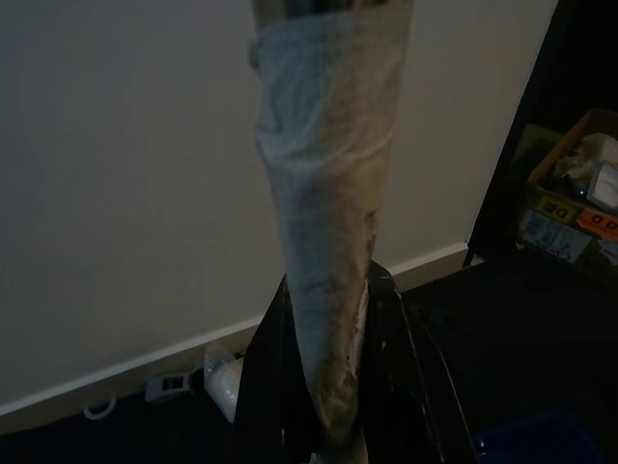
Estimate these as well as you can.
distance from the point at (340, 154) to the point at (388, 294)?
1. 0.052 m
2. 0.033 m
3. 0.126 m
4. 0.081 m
2. 0.033 m
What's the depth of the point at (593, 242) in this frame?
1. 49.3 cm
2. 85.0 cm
2. 85.0 cm
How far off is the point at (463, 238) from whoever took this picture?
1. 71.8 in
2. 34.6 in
2. 34.6 in
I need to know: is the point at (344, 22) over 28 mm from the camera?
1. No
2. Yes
2. Yes
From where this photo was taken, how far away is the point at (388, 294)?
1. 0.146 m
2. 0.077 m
2. 0.077 m
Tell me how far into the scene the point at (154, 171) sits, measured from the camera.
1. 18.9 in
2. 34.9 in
1. 18.9 in
